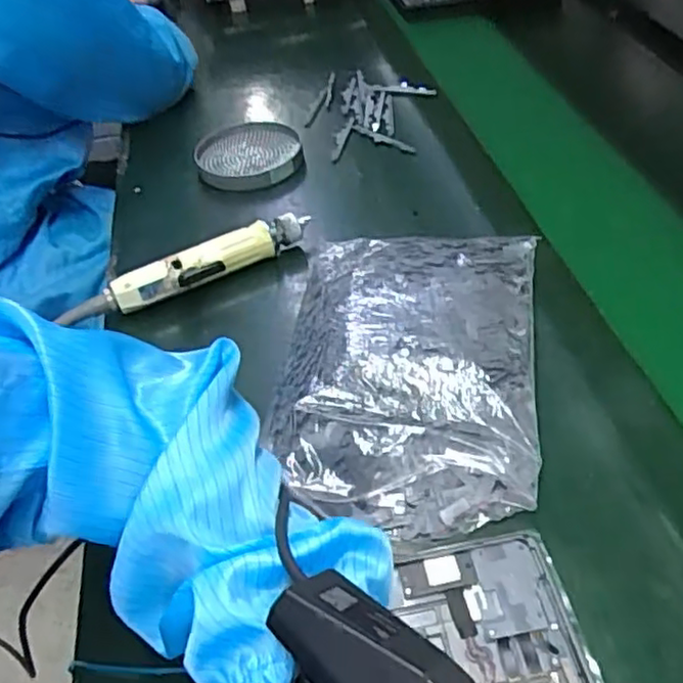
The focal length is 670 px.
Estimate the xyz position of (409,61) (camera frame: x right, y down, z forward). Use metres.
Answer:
(0.107, -0.439, 1.058)

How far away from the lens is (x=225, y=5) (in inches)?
42.13

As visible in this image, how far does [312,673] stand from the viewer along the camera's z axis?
0.750 ft

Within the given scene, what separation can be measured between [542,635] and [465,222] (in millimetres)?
373

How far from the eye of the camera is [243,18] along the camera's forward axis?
1.091 meters

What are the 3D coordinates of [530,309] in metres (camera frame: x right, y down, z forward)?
(0.146, -0.025, 0.521)

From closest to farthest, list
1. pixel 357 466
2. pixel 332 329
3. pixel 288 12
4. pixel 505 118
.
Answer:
pixel 357 466, pixel 332 329, pixel 505 118, pixel 288 12

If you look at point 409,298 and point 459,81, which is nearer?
point 409,298

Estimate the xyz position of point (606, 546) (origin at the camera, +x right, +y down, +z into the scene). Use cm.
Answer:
(14.9, 11.5, 37.9)

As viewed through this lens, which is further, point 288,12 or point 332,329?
point 288,12

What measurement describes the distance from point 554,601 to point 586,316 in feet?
0.846

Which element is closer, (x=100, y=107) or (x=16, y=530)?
(x=16, y=530)

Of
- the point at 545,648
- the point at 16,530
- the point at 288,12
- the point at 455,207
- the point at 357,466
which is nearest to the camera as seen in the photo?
the point at 545,648

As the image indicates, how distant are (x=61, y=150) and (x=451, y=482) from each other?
610 mm

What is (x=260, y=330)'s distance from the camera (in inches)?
23.28

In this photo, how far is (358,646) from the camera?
22.3 centimetres

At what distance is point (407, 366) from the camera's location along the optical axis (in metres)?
0.467

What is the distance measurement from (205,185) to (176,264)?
17.0 centimetres

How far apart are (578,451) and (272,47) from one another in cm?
86.8

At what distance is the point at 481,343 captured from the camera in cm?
47.6

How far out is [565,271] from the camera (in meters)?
0.573

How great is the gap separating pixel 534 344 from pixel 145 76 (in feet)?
1.694

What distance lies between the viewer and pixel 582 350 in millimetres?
507
